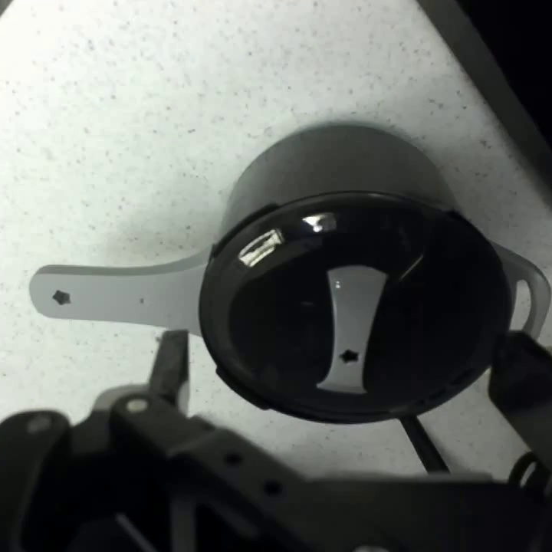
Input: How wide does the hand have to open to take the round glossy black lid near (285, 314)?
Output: ~11.1 cm
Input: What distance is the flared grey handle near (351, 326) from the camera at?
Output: ~19.8 cm
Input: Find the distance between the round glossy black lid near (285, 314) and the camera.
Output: ~20.1 cm
